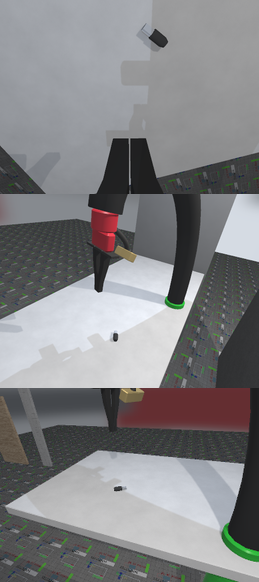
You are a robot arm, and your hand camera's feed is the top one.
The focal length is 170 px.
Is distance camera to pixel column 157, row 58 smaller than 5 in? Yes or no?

no

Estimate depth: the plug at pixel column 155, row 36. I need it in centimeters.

23.3

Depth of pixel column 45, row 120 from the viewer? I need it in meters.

0.315

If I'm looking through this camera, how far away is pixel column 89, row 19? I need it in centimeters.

23.8

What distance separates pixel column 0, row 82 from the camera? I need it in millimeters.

282

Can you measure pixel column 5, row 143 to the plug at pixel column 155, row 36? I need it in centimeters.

36.0

